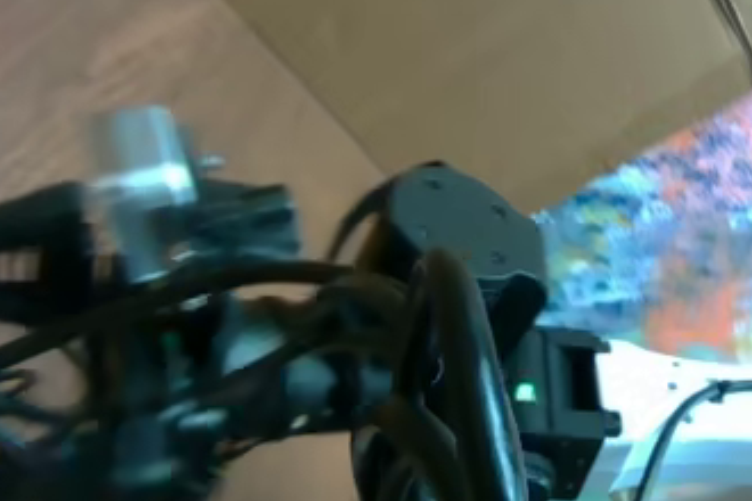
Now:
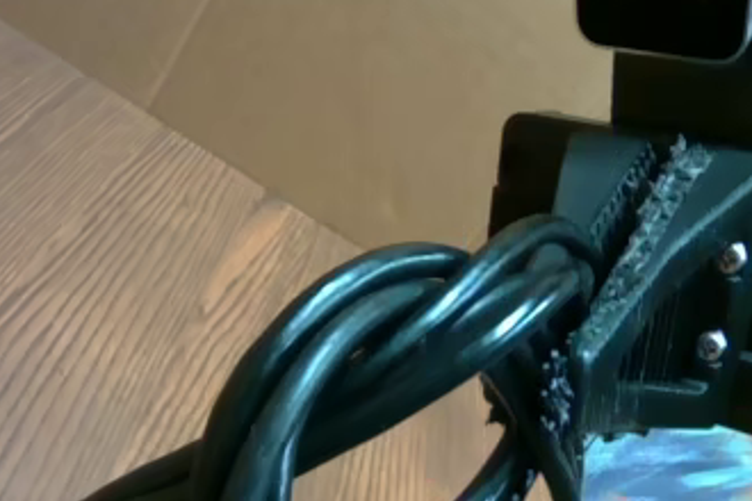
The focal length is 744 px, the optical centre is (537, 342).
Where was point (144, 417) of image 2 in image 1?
out of view
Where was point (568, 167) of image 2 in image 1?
moved
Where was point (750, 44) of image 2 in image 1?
moved
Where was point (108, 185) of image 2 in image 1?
out of view
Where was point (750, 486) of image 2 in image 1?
hidden
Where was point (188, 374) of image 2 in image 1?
[48, 140]
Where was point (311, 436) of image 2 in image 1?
on the gripper
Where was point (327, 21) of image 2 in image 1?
out of view
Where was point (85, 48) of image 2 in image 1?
out of view
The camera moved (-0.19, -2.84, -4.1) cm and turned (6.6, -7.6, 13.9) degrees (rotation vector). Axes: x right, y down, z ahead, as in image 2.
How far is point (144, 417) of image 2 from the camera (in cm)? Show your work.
Same point in image 1: out of view, so can't triangulate
Estimated depth ≈ 55.1 cm
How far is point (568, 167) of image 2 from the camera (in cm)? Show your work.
Same point in image 1: it moved, so can't triangulate
Estimated depth ≈ 16.5 cm
